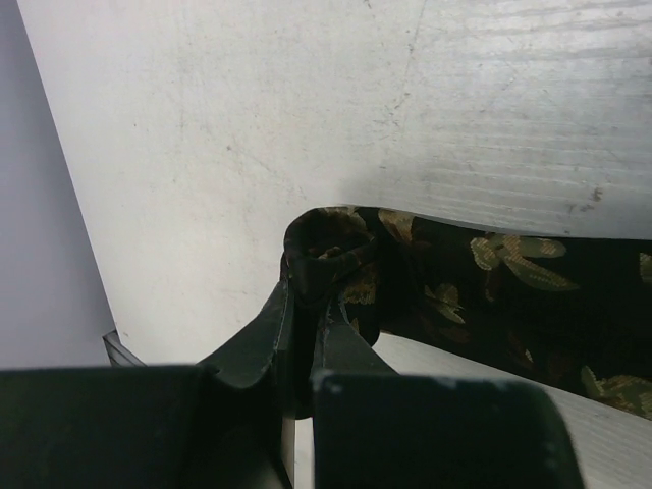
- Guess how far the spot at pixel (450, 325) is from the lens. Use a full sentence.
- In camera coordinates, the spot at pixel (450, 325) has a depth of 158 mm.
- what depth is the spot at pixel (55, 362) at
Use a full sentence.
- From the lens, the spot at pixel (55, 362) is about 501 mm away.
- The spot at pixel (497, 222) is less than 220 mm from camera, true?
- Yes
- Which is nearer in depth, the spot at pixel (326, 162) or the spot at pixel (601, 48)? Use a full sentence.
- Depth-wise, of the spot at pixel (326, 162) and the spot at pixel (601, 48), the nearer is the spot at pixel (601, 48).
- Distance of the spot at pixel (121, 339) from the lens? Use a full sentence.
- From the viewpoint of this photo, the spot at pixel (121, 339) is 510 mm away.
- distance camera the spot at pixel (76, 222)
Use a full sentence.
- The picture puts the spot at pixel (76, 222) at a depth of 479 mm.
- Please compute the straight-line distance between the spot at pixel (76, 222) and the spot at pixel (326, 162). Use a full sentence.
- The Euclidean distance from the spot at pixel (76, 222) to the spot at pixel (326, 162) measures 421 mm.
